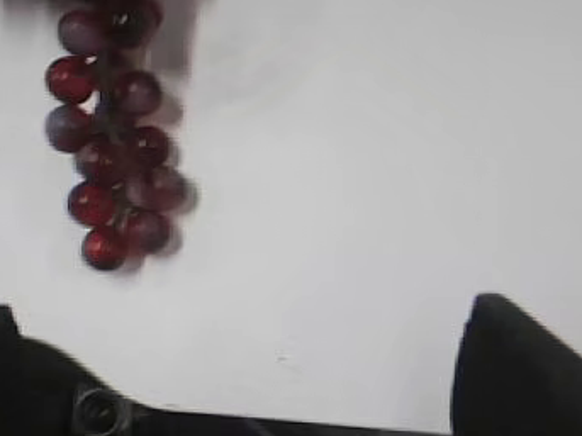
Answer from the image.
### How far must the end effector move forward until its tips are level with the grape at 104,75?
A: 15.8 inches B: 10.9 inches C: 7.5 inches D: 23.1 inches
C: 7.5 inches

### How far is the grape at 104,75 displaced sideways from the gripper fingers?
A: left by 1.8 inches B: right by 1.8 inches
A: left by 1.8 inches

